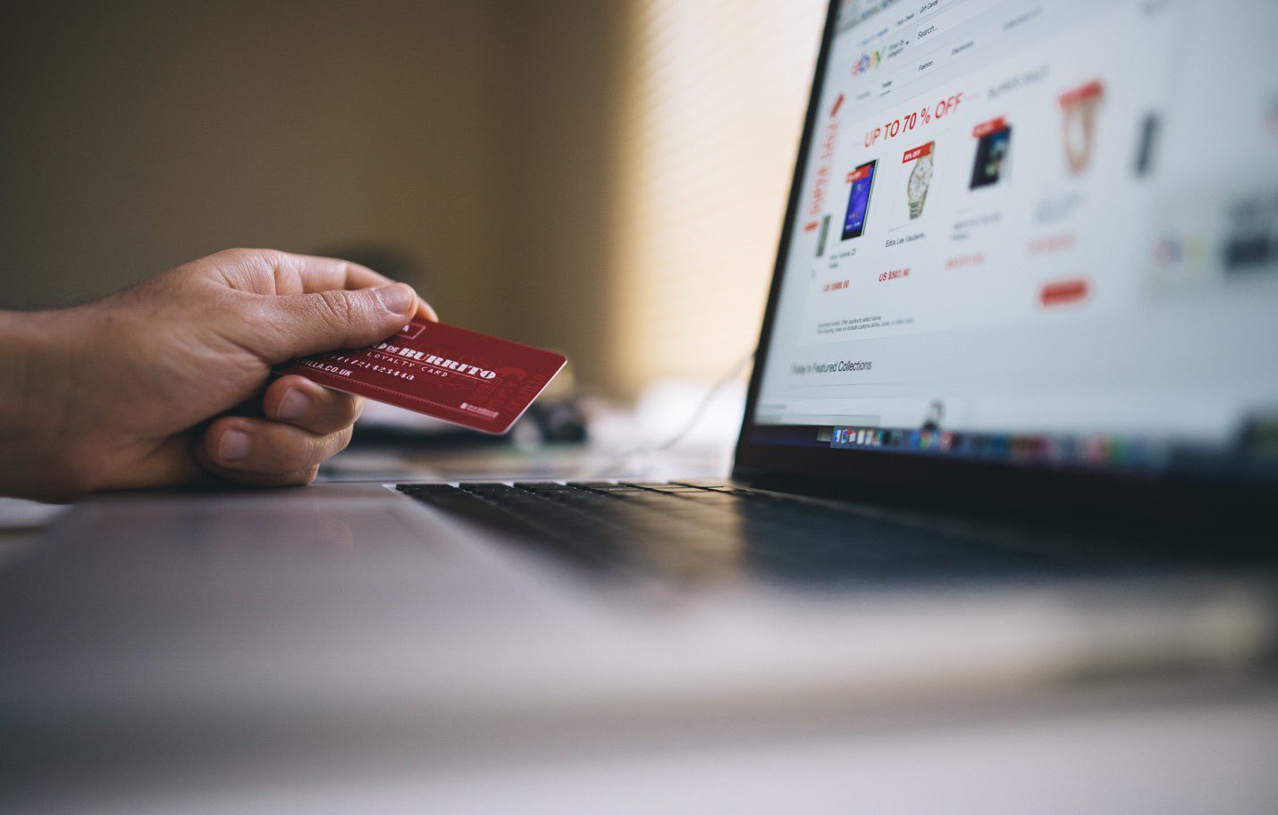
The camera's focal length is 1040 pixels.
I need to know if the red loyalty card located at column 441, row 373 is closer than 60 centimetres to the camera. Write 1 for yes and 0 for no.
1
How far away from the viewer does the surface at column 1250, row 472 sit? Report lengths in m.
~0.166 metres
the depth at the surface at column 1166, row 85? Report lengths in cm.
~18.8 centimetres
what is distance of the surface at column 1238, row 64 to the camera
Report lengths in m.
~0.176 metres
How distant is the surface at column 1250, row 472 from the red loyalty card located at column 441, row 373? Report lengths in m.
~0.182 metres
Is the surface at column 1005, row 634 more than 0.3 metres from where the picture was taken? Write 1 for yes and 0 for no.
0
